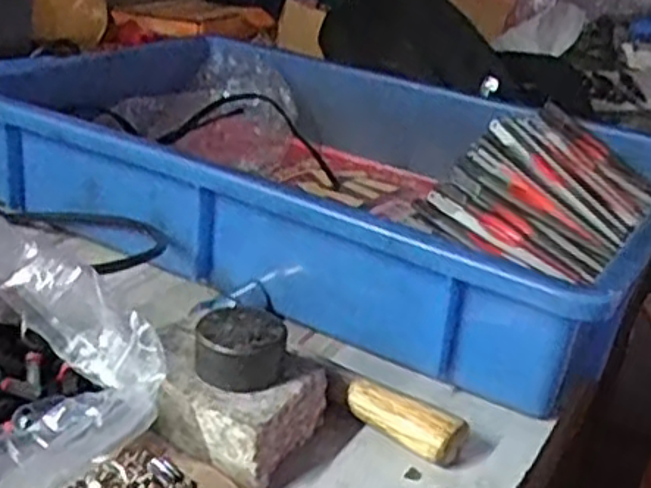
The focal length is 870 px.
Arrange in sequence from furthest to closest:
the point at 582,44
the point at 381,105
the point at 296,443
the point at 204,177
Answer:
the point at 582,44, the point at 381,105, the point at 204,177, the point at 296,443

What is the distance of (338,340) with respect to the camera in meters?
0.46

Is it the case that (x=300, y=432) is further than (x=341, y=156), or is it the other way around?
(x=341, y=156)

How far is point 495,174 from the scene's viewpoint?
19.96 inches

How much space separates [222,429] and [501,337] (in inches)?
5.46

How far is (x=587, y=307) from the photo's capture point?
36.3 cm

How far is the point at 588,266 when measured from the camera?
1.559 ft

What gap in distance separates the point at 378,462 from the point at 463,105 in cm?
35.9

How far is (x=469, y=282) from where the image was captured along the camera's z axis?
38.8cm

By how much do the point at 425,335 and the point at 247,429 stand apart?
4.88 inches

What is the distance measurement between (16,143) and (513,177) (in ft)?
0.98

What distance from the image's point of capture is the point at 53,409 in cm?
33.1

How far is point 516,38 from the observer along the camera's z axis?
3.036 feet

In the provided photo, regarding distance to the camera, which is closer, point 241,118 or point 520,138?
point 520,138

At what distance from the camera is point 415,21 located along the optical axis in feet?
2.65

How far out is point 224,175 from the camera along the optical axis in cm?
44.6

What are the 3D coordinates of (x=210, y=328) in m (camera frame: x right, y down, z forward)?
(-0.048, 0.035, 0.365)

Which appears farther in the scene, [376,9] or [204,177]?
[376,9]

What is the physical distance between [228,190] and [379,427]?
14.7 centimetres

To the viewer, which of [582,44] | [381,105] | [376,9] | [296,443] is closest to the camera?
[296,443]

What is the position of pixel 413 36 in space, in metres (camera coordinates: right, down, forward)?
(0.082, -0.194, 0.813)

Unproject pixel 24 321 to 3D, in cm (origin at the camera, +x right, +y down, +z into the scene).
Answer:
(-12.6, 3.2, 36.3)

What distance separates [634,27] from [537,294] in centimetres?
126.3
